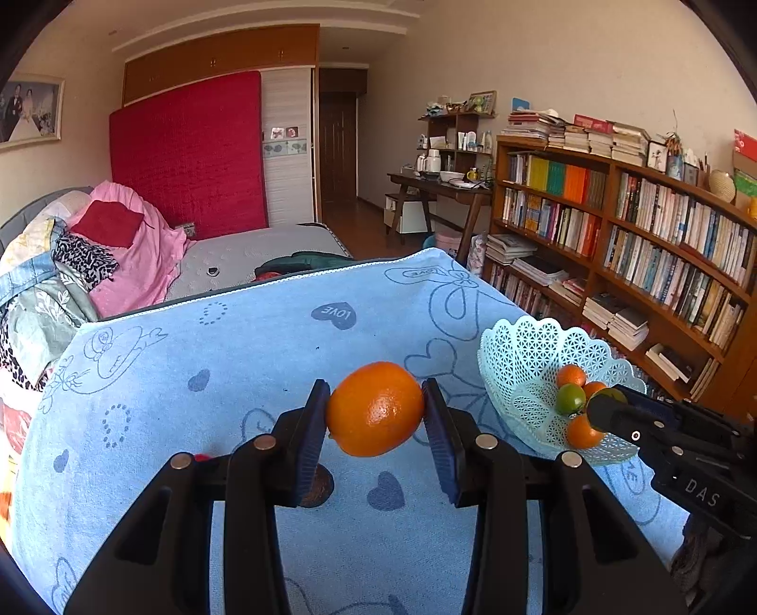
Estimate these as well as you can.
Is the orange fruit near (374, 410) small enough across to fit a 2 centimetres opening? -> no
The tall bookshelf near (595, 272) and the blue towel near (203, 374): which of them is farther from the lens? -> tall bookshelf
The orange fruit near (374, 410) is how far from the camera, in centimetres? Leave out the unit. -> 10
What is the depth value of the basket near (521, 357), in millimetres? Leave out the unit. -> 317
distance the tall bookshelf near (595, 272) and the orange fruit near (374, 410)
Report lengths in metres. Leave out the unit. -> 1.43
